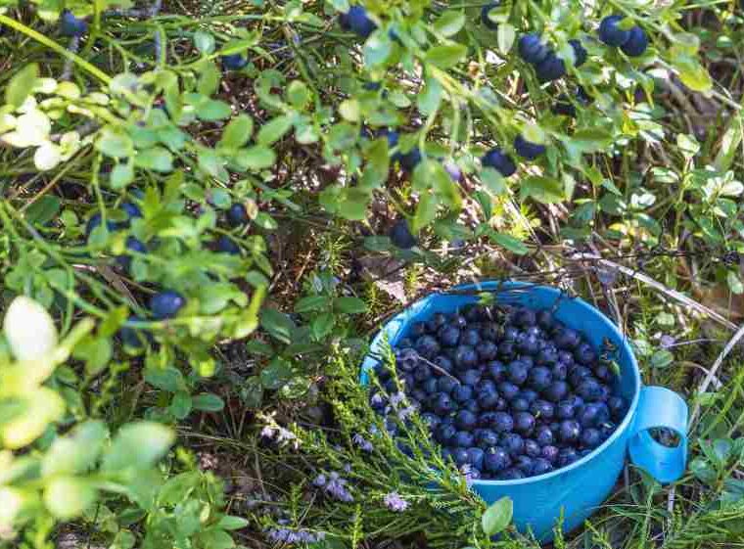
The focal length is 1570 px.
How far back from the lens is the bucket handle? A rough figure will do. approx. 60 centimetres
Tell me how far it is between the green leaf at 138,446 and the spot at pixel 539,257. A rough figure will do. approx. 32 centimetres
Compare the depth of the green leaf at 138,446 and the pile of blueberry in bucket; which is closer to the camera? the green leaf
How much distance separates the camera from the spot at pixel 522,356? A rough figure will do. approx. 63 centimetres
